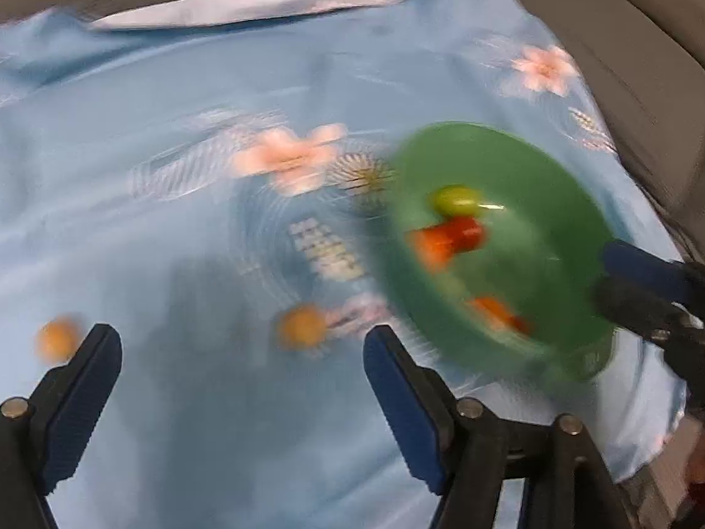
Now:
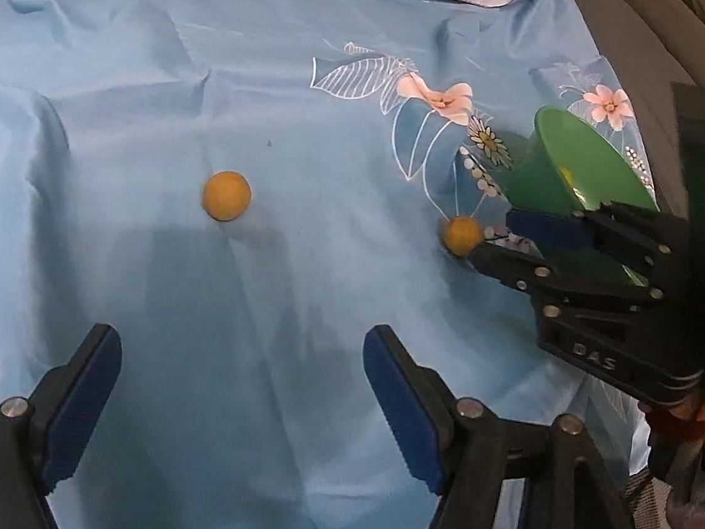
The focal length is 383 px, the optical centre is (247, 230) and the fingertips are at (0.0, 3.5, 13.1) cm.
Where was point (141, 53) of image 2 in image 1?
out of view
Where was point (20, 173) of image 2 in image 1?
out of view
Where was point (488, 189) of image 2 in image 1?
[332, 265]
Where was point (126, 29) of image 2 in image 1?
out of view
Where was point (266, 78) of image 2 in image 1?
[96, 204]
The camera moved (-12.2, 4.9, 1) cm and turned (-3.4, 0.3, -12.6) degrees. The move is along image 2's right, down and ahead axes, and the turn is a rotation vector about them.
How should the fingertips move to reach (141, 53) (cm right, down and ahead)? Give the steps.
In image 1: out of view, so can't triangulate
Depth ≈ 23.2 cm
Right of the camera ≈ -7.1 cm
Down from the camera ≈ -12.0 cm
Offset = (right, down, depth) − fingertips = (-7.1, -12.0, 23.2) − (0.0, 3.5, 13.1) = (-7.1, -15.5, 10.1) cm
Would the fingertips close on that exact spot? no
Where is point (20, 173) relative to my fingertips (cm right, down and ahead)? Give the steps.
In image 1: out of view, so can't triangulate
Depth ≈ 16.5 cm
Right of the camera ≈ -11.3 cm
Down from the camera ≈ -2.8 cm
Offset = (right, down, depth) − fingertips = (-11.3, -2.8, 16.5) − (0.0, 3.5, 13.1) = (-11.3, -6.3, 3.4) cm
Would the fingertips close on that exact spot? no
